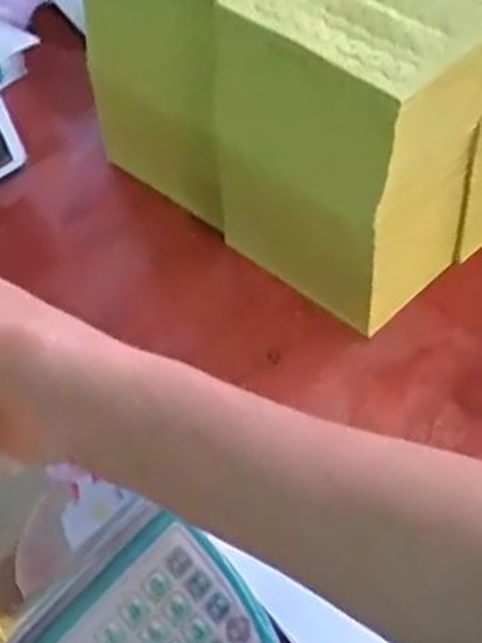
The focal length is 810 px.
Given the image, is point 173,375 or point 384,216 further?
point 384,216

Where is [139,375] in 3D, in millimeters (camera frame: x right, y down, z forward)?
(-40, 21, 317)

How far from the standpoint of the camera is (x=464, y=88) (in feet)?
1.757

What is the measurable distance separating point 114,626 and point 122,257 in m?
0.370

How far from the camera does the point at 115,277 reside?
722 mm

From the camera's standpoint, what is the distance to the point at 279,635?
49.4 centimetres

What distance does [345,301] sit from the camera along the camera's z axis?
0.665 m

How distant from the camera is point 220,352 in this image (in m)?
0.654

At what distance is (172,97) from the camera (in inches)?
25.57

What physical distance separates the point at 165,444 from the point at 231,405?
0.030m

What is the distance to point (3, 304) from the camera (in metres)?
0.319

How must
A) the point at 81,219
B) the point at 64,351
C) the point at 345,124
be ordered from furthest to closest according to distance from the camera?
the point at 81,219, the point at 345,124, the point at 64,351

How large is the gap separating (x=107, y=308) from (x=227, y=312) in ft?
0.371

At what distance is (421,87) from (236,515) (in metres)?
0.294

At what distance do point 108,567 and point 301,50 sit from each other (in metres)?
0.337

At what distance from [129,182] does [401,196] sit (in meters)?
0.312

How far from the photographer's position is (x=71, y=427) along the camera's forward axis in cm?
31.3

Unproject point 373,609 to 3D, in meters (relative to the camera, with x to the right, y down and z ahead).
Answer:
(0.055, 0.120, 0.341)

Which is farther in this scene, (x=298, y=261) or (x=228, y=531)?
(x=298, y=261)

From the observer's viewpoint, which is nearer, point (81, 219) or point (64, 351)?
point (64, 351)

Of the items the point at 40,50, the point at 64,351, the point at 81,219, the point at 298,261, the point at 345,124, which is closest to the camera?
the point at 64,351

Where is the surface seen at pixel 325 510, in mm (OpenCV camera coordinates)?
(32, 73, 315)

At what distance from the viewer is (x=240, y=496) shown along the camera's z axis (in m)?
0.320
